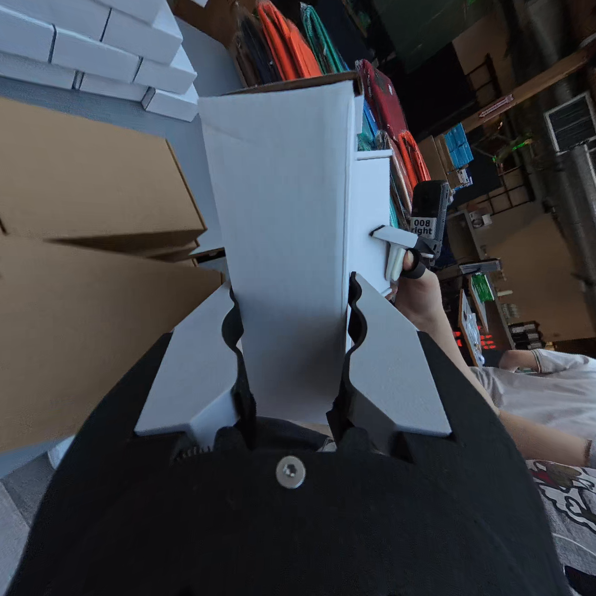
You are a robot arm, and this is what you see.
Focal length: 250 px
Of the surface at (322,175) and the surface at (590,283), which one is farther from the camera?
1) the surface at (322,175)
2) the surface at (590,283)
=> 2)
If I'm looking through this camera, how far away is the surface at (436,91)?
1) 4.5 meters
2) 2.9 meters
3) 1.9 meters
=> 1)
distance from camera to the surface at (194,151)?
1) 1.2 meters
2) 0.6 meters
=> 2)
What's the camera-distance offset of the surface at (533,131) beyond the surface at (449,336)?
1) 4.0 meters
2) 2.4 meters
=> 1)
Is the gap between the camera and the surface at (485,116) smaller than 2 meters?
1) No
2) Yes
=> 1)
